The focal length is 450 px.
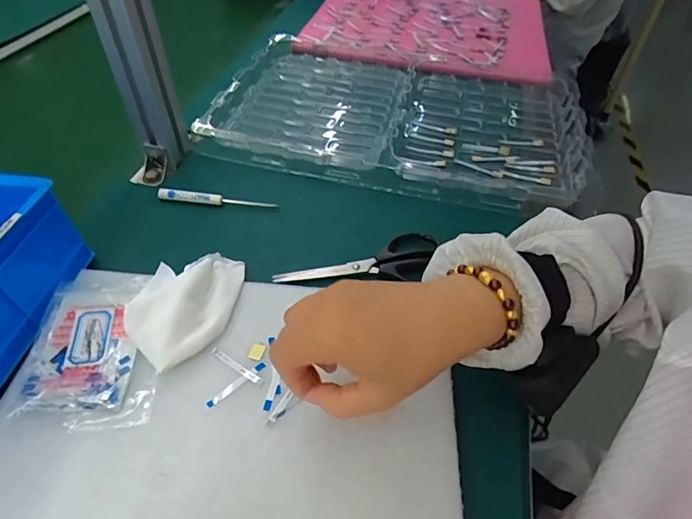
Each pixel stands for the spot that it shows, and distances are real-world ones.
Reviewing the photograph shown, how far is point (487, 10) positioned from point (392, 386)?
30.28 inches

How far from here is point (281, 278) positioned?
1.377ft

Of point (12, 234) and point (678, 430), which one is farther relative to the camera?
point (12, 234)

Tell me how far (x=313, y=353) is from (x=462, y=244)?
5.29 inches

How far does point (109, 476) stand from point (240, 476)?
0.283ft

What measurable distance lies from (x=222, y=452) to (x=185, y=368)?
0.235 ft

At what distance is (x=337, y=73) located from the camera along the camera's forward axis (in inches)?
27.12

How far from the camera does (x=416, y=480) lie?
29.8cm

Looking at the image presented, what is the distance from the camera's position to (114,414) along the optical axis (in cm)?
31.8

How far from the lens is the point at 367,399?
0.920 feet

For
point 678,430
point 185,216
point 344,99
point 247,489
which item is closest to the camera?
point 678,430

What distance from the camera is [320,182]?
519 millimetres

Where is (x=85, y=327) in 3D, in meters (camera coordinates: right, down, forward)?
(-0.210, 0.055, 0.359)

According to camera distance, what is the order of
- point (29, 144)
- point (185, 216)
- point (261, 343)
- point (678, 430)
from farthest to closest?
point (29, 144) → point (185, 216) → point (261, 343) → point (678, 430)

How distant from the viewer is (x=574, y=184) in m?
0.51

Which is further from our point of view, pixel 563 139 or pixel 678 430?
pixel 563 139

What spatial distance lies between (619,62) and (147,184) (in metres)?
1.56

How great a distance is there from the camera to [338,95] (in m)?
0.65

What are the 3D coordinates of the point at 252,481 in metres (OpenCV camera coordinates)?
(-0.062, 0.146, 0.293)

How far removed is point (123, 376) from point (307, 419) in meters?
0.14

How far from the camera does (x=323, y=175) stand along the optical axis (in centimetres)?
52.2

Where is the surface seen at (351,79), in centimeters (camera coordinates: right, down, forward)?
(0.9, -27.1, 67.3)

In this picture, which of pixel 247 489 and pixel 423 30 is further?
pixel 423 30
